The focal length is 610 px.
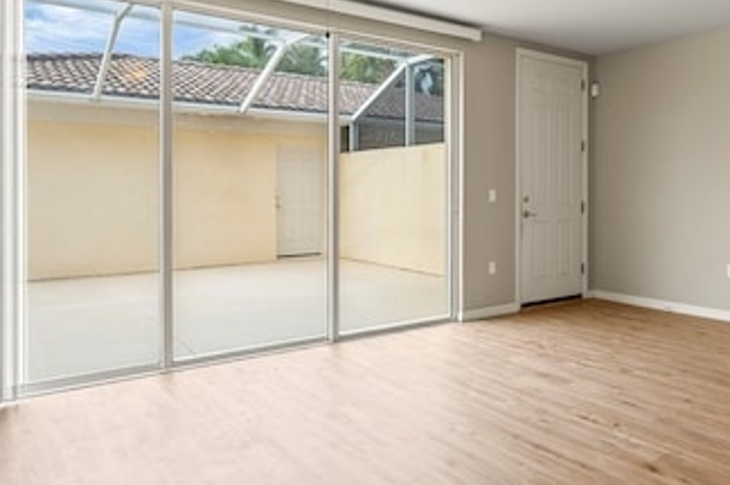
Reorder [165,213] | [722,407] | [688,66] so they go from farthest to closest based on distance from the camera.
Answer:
[688,66] > [165,213] > [722,407]

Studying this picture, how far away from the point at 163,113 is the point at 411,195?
3.24 m

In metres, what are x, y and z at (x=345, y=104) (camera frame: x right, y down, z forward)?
(-0.13, -1.13, 4.92)

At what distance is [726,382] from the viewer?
358cm

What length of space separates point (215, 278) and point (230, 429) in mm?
2188

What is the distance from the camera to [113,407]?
368 cm

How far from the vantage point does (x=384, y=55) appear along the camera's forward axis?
5.26m

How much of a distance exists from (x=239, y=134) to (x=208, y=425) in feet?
8.39

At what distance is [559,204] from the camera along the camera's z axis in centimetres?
621

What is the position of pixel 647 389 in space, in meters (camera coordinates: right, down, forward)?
(1.72, 0.88, 3.53)

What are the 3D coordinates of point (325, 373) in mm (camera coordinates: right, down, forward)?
(-225, 845, 4148)

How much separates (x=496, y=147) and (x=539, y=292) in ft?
5.27

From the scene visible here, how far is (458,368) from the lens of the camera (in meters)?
4.14

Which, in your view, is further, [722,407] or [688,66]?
[688,66]

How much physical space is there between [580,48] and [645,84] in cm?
77

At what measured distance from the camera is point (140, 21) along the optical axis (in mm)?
4199

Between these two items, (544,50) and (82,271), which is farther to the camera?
(544,50)

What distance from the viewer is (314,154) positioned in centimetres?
498

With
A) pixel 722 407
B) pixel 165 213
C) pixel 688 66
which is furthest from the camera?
pixel 688 66

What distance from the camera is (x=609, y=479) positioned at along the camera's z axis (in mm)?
2471

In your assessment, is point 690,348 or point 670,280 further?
point 670,280

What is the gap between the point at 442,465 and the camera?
107 inches

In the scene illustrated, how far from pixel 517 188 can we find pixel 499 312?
123 cm
